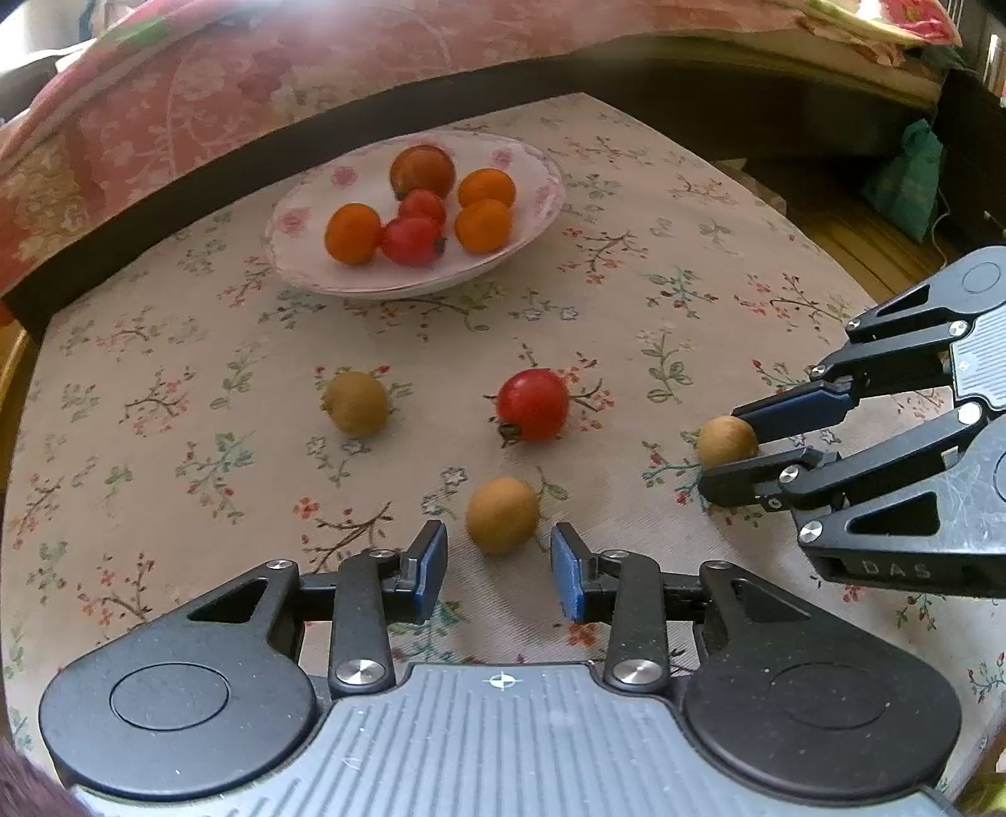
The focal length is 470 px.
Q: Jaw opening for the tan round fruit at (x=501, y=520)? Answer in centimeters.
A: I'd say 2.7 centimetres.
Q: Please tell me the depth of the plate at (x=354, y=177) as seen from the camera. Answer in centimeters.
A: The plate at (x=354, y=177) sits about 29.2 centimetres away.
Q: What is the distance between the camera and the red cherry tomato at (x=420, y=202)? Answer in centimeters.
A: Maybe 24.7 centimetres.
